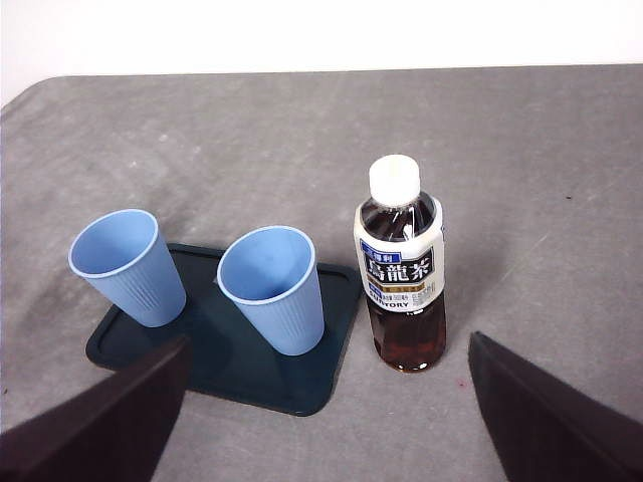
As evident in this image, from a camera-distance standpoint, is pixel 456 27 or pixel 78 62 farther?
pixel 78 62

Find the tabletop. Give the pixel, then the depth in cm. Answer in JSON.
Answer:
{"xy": [563, 180], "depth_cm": 52.0}

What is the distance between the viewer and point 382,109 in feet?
2.199

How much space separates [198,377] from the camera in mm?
428

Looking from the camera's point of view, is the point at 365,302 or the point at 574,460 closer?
the point at 574,460

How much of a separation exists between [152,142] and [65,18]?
1.083 feet

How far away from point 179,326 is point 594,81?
24.67 inches

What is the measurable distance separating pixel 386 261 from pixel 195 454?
0.244m

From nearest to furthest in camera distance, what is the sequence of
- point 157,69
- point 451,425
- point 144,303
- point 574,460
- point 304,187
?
point 574,460 < point 451,425 < point 144,303 < point 304,187 < point 157,69

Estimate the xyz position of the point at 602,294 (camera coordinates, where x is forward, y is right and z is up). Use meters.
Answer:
(0.420, 0.252, -0.051)

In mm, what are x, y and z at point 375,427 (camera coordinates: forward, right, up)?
(377, 38, -156)

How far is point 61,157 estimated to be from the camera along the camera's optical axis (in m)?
0.726

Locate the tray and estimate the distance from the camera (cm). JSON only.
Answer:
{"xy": [300, 386], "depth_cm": 40.5}

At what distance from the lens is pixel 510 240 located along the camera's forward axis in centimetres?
47.7

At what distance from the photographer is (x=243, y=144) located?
670 mm

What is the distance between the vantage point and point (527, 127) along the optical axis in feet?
1.935

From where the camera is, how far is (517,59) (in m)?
0.683

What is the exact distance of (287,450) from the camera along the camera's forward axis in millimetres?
375

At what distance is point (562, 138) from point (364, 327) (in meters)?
0.355
